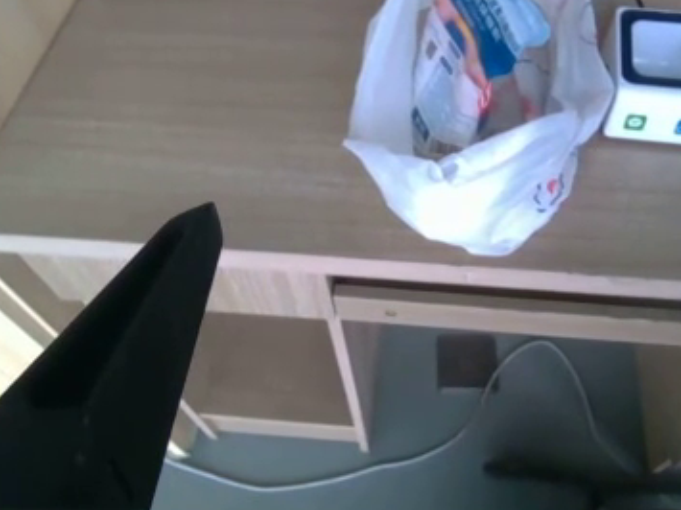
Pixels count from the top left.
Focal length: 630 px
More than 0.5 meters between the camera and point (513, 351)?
yep
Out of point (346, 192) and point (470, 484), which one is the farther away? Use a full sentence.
Out of point (346, 192) and point (470, 484), the one further from the camera is point (470, 484).
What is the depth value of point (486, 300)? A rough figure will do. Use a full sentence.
Relative to the camera, point (486, 300) sits at a depth of 0.57 meters.
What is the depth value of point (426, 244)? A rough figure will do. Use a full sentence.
From the viewpoint of this photo, point (426, 244) is 0.50 meters away.
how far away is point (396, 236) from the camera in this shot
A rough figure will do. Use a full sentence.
From the viewpoint of this photo, point (396, 236) is 0.51 meters away.
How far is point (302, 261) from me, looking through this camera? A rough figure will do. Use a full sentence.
The z-distance from the camera to point (302, 261) is 0.51 meters.
